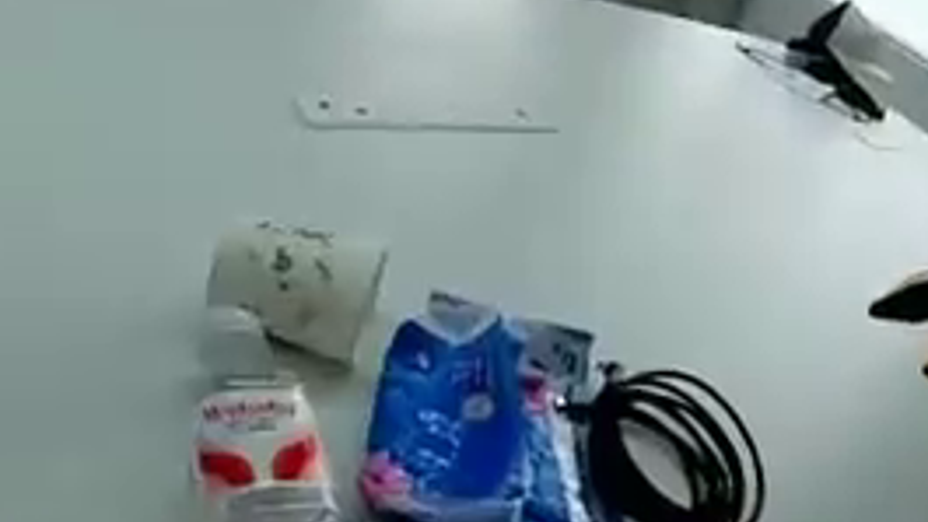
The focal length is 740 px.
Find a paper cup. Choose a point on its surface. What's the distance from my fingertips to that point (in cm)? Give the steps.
Where the fingertips would meet: at (344, 517), depth ≈ 12.4 cm
Paper cup: at (309, 285), depth ≈ 36.0 cm
Ahead = object depth - fingertip depth = 36.0 - 12.4 = 23.6 cm
Right of the fingertips ≈ -2.1 cm
Down from the fingertips ≈ -2.5 cm
Total distance = √(ahead² + right² + down²) = √(23.6² + (-2.1)² + (-2.5)²) = 23.8 cm
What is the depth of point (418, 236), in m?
0.515
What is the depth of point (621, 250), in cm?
56.8
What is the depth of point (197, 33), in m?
0.742
